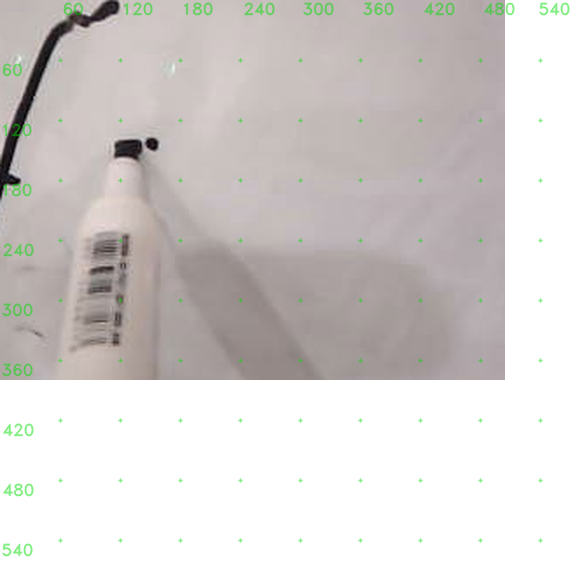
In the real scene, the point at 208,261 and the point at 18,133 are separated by 49 millimetres, point to point.
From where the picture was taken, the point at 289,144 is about 152 millimetres away.
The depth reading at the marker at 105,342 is 114 millimetres.
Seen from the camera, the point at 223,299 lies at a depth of 165 millimetres.
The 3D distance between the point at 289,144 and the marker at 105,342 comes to 57 millimetres.
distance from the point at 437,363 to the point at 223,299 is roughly 44 millimetres
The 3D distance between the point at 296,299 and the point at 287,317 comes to 4 millimetres.
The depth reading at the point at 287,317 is 163 millimetres.
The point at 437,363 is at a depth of 158 millimetres.
